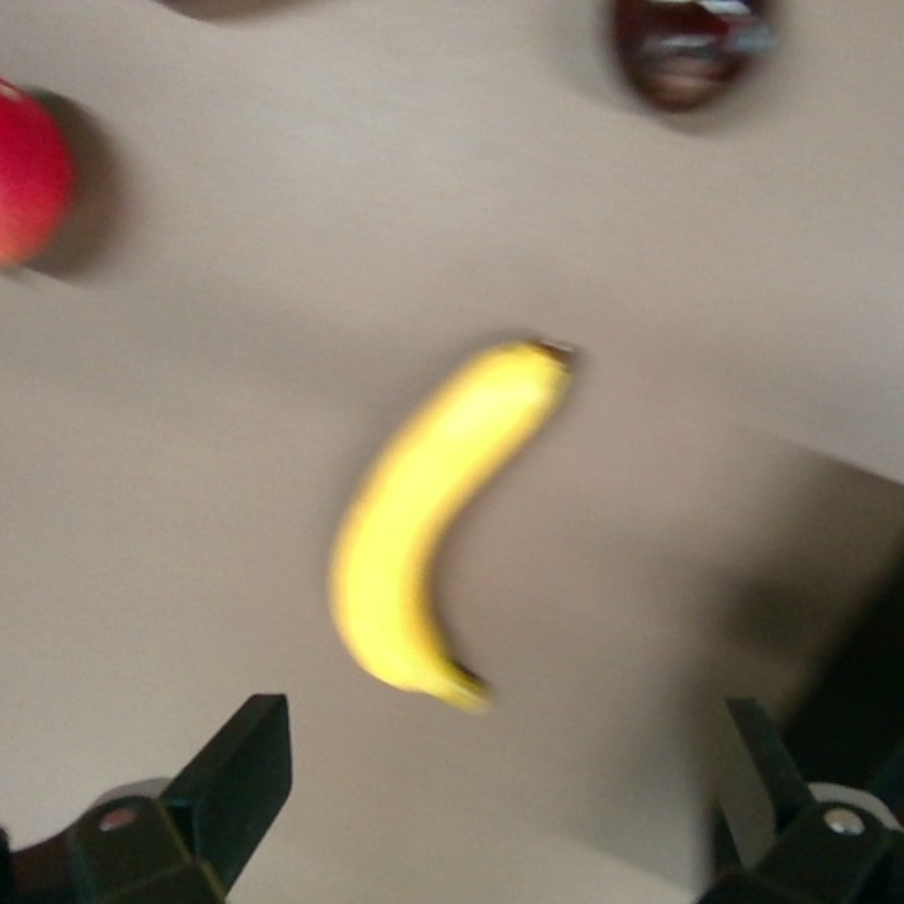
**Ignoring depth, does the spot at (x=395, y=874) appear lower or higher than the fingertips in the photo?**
lower

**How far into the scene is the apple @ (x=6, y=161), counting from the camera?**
276 millimetres

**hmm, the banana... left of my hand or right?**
left

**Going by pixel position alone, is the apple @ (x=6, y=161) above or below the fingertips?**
above

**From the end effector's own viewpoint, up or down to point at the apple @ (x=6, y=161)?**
up

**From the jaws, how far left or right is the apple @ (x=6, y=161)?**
197 millimetres left

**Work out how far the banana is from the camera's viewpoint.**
308 millimetres

